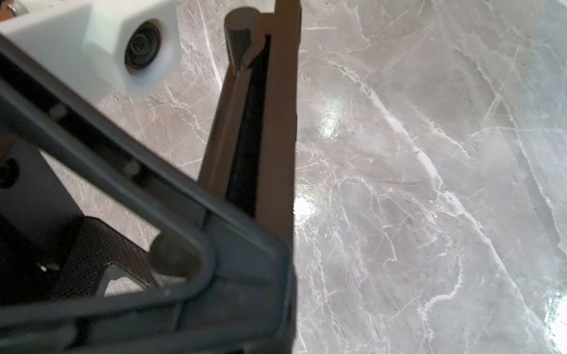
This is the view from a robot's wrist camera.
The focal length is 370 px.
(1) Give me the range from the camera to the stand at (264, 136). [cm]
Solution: The depth is 8.4 centimeters.
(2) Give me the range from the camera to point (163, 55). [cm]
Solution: The depth is 15.4 centimeters.
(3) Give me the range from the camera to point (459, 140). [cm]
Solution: The depth is 24.5 centimeters.
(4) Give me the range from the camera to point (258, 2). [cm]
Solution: The depth is 34.8 centimeters.
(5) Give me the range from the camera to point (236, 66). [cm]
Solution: The depth is 10.5 centimeters.
